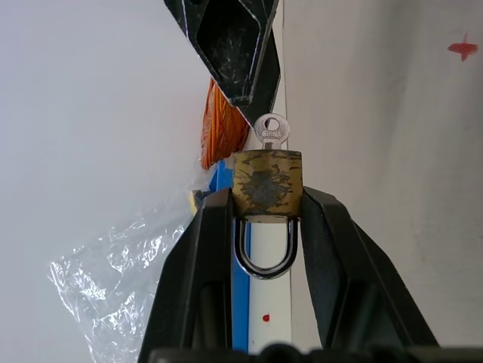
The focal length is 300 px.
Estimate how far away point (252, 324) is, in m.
0.40
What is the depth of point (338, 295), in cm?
6.3
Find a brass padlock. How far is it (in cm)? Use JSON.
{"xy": [266, 181], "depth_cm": 9.3}
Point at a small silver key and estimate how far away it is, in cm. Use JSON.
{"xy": [271, 130], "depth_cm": 10.4}
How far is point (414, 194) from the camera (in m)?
0.15
